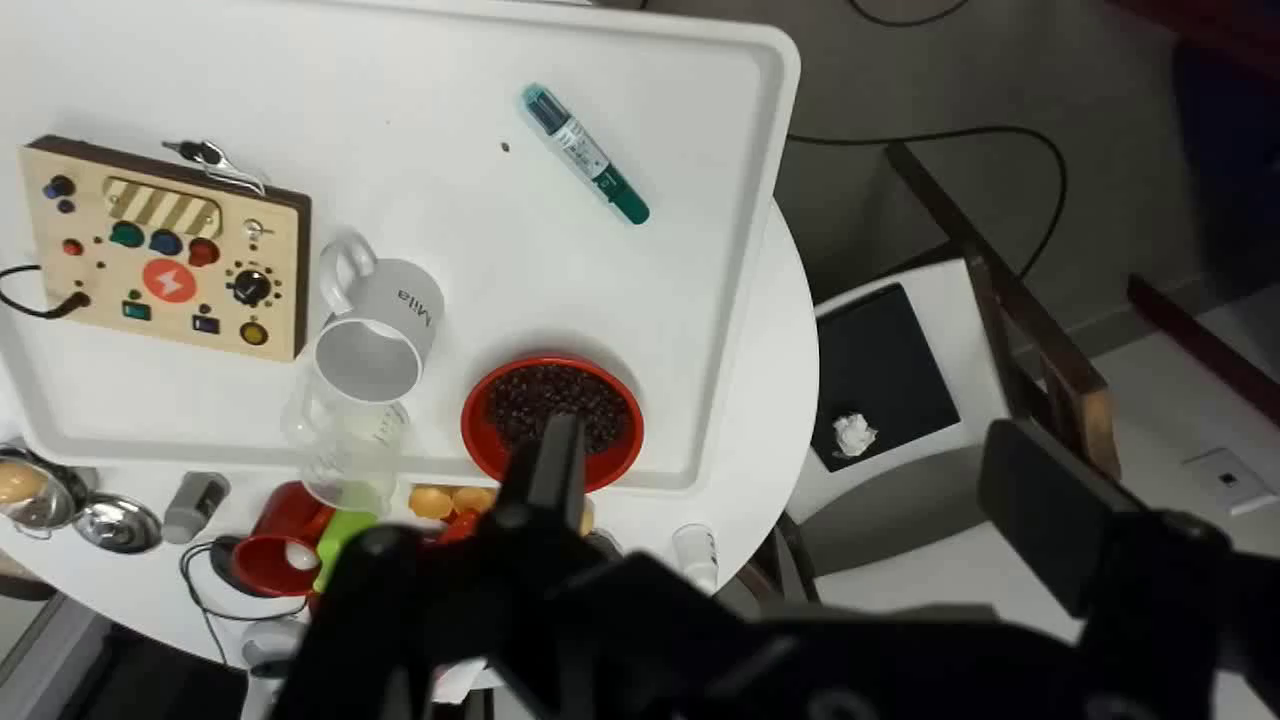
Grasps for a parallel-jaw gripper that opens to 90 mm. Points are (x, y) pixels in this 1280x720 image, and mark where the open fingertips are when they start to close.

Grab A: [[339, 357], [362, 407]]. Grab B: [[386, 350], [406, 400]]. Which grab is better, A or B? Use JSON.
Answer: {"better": "B", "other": "finger_hits_object"}

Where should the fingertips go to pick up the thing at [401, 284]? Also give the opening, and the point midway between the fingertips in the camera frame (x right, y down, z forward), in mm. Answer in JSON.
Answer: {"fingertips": [[324, 310], [428, 371]], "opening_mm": 90, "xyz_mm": [-205, -15, 576]}

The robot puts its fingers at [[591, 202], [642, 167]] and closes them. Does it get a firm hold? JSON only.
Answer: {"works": true}

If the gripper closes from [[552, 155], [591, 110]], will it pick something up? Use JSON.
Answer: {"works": true}

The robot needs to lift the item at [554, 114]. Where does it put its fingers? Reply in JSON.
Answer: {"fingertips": [[568, 170], [610, 135]]}

